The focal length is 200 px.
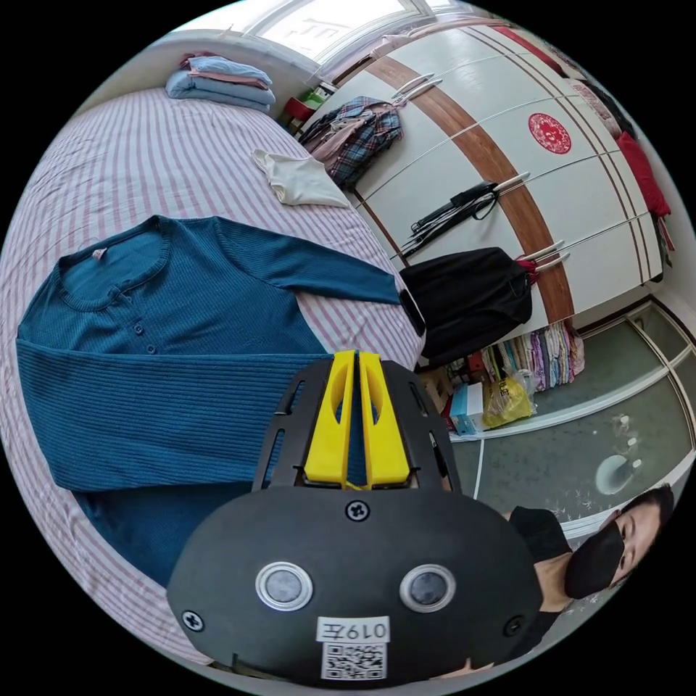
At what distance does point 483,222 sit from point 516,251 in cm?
36.9

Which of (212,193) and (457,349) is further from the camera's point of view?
(457,349)

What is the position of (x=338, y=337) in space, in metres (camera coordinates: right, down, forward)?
(-0.038, -0.048, 0.609)

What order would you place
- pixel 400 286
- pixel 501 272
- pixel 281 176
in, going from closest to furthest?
pixel 281 176
pixel 400 286
pixel 501 272

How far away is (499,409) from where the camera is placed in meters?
1.757

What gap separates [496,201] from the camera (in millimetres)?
1110

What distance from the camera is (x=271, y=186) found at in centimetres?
59.4

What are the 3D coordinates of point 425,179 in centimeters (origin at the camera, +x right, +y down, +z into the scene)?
(63.3, -147.5, 128.6)

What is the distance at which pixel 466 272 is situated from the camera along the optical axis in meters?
1.430

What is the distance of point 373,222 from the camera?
5.642 ft

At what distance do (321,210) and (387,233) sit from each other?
1194 millimetres

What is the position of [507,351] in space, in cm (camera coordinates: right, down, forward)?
(174.2, -1.5, 187.7)

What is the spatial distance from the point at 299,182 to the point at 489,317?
1.662 m

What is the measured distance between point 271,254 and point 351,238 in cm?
45.5

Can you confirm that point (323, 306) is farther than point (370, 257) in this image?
No

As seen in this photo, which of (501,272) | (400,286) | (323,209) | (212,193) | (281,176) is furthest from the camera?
(501,272)

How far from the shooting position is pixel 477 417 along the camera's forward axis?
1.928 meters

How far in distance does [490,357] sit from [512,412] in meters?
0.672

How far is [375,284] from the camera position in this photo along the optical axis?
82.4 cm

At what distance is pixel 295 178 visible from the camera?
671mm

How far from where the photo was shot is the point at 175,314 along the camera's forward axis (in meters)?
0.310

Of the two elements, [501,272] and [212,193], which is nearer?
[212,193]

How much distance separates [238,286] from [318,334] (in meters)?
0.244
